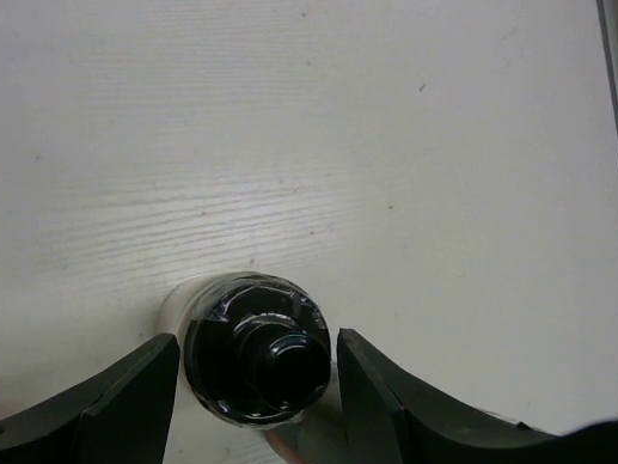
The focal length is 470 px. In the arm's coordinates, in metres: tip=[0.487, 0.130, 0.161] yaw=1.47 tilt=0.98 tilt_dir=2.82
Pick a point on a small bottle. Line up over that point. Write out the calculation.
Small bottle: pixel (250, 330)
Where the gripper would land: (256, 342)
Gap right in the image ≈ 0.001 m
Gap up in the image ≈ 0.003 m
Image right, in the arm's axes = (cos(yaw), sin(yaw)) = (cos(1.47), sin(1.47)) = (0.101, 0.995)
Image up, in the arm's axes = (-sin(yaw), cos(yaw)) = (-0.995, 0.101)
Move = gap right · image right + gap up · image up = 0.001 · (0.101, 0.995) + 0.003 · (-0.995, 0.101) = (-0.003, 0.001) m
Goal = tip + move = (0.487, 0.130) + (-0.003, 0.001) = (0.484, 0.131) m
Length of the move = √((-0.003)² + 0.001²) = 0.003 m
Lined up already (within 0.02 m)? 0.003 < 0.02, so yes
